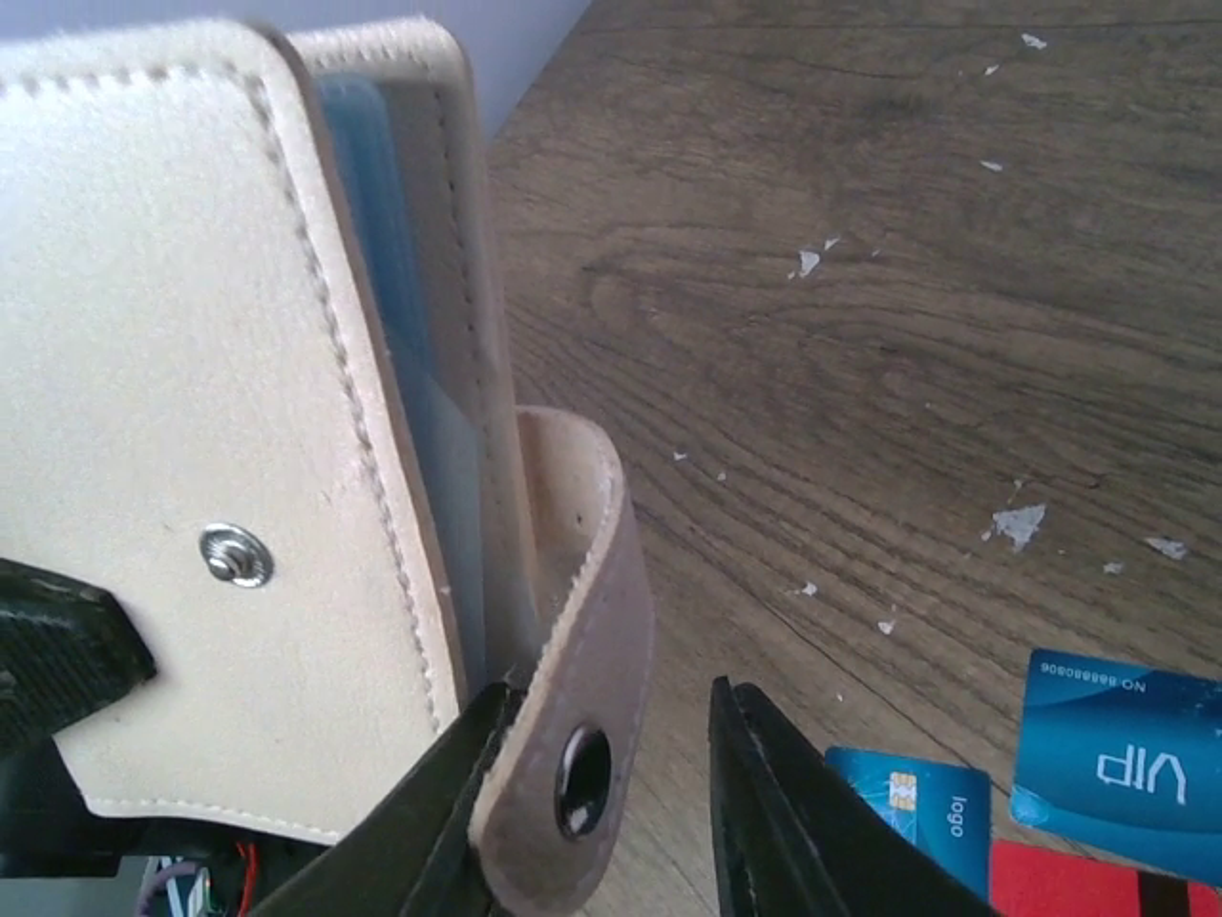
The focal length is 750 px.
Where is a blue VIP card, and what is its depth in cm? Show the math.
Pixel: (1117, 772)
Endpoints: (1112, 850), (1143, 667)
Span in the image = sqrt((1143 - 1112)**2 + (850 - 667)**2) = 186 px
True span ~ 5.3 cm
Distance = focal length * true span / span in the image = 750 * 5.3 / 186 = 21.4 cm
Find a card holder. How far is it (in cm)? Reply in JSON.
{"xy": [201, 377], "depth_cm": 7.0}
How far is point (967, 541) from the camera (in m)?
0.266
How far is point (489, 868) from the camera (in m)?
0.066
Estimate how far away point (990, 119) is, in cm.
33.6
